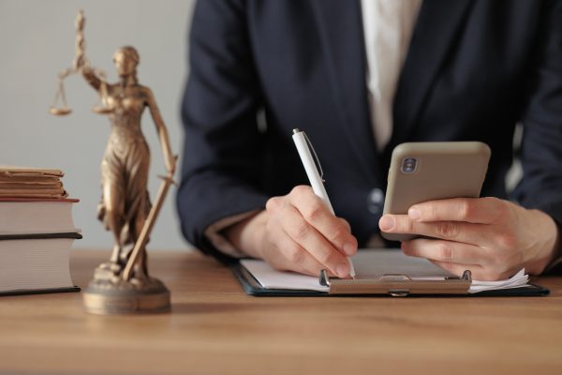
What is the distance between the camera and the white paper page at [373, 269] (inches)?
35.3in.

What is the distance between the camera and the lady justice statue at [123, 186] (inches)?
28.8in.

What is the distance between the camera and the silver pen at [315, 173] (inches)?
34.3in.

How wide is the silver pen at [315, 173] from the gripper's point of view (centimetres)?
1.2cm.

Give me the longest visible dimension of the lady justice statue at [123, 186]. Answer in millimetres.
192mm.

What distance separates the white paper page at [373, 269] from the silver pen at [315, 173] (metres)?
0.091m.

